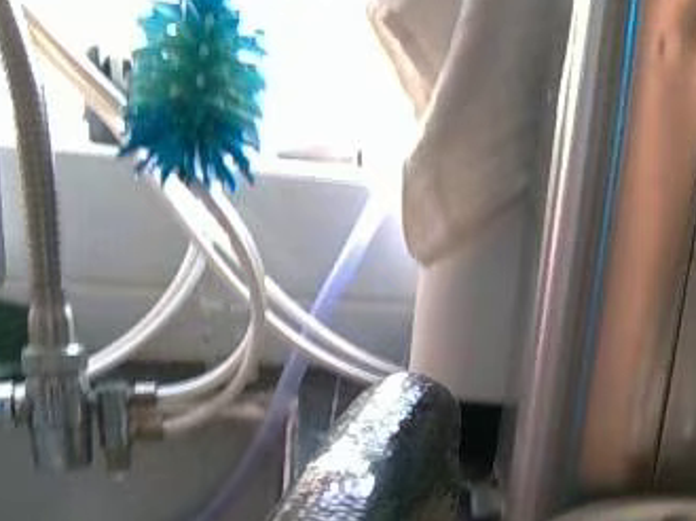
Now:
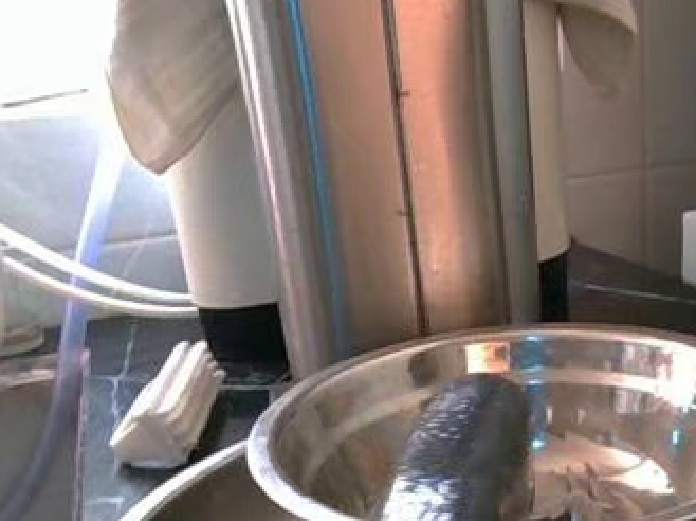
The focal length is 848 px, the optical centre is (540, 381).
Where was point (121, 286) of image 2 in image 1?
[340, 345]
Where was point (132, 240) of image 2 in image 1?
[357, 301]
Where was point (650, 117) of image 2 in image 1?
out of view
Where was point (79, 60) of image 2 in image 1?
[357, 132]
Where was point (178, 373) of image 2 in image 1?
hidden
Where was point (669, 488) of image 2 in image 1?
out of view
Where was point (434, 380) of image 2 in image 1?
out of view
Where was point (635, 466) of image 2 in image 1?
out of view
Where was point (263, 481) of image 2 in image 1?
out of view
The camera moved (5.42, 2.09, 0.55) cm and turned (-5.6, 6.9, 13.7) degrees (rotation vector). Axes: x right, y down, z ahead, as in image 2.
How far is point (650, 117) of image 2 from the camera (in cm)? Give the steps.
In image 1: out of view, so can't triangulate
Depth by eye ≈ 66.7 cm
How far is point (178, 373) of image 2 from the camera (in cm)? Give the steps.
In image 1: hidden, so can't triangulate
Depth by eye ≈ 36.6 cm
